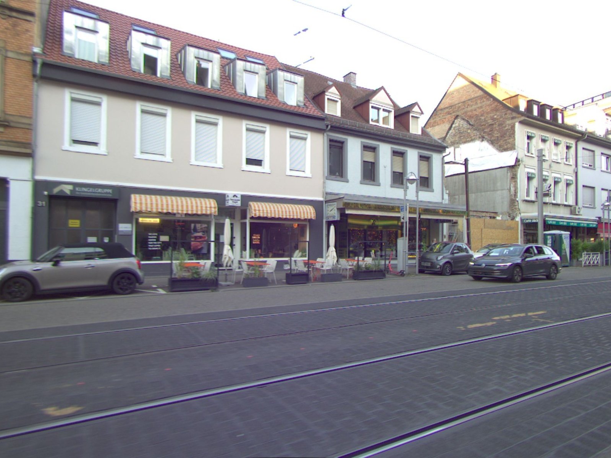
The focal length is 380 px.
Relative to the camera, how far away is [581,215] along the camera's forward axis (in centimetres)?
3127

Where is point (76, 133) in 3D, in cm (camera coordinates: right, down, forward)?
(-850, -342, 1366)

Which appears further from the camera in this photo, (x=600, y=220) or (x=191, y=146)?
(x=600, y=220)

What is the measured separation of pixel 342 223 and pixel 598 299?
1227 cm

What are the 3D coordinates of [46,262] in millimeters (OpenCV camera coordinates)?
(-6798, 853, 9598)

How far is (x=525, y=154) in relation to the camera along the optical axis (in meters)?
29.8

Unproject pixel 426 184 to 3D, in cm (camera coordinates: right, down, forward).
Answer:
(756, -268, 2395)

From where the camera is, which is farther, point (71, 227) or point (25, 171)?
point (71, 227)

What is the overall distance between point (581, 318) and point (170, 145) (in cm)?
1432

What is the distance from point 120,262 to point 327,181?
1161 cm

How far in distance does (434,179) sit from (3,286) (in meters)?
22.2

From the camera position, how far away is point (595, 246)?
27.8 metres

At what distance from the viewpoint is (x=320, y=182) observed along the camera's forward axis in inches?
761

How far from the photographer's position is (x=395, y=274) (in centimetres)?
1653

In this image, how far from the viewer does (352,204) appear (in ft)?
60.1

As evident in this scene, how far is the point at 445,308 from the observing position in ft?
25.6

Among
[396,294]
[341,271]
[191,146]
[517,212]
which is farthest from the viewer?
[517,212]

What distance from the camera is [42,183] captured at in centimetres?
1288

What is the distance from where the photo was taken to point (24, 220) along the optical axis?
12.6 m

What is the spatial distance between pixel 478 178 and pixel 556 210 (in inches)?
231

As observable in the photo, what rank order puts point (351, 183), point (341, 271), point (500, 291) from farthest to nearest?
1. point (351, 183)
2. point (341, 271)
3. point (500, 291)

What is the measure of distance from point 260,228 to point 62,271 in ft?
50.5

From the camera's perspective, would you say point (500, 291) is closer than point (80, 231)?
Yes
